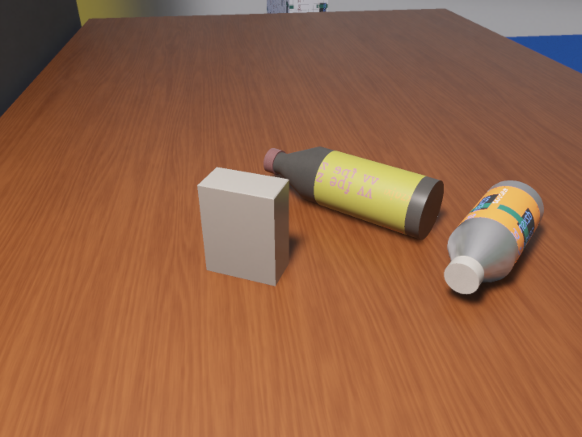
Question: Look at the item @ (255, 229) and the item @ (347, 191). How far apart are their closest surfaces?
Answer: 9.1 cm

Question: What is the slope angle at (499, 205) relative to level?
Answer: 4 deg

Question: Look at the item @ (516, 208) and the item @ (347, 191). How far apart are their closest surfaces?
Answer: 3.3 cm

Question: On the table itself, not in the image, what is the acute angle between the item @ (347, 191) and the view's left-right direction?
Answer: 35 deg

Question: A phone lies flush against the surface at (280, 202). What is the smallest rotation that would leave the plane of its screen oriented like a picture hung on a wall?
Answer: 0 deg

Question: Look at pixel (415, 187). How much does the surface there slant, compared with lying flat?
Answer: 26 deg

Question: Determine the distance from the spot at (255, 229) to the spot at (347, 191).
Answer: 13.4 cm

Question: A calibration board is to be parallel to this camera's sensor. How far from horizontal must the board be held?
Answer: 58 deg

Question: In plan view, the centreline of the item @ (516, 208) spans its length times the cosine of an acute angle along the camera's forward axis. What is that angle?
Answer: 36 deg

